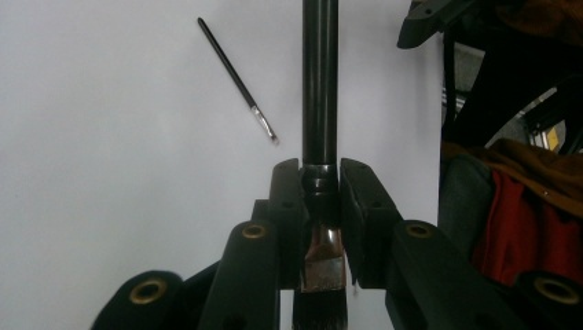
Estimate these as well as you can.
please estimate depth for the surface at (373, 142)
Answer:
Approx. 24.9 cm.
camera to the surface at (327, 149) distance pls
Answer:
Approx. 8.4 cm.
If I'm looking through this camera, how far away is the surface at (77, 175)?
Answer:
Approx. 19.3 cm.
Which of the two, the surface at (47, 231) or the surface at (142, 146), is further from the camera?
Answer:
The surface at (142, 146).
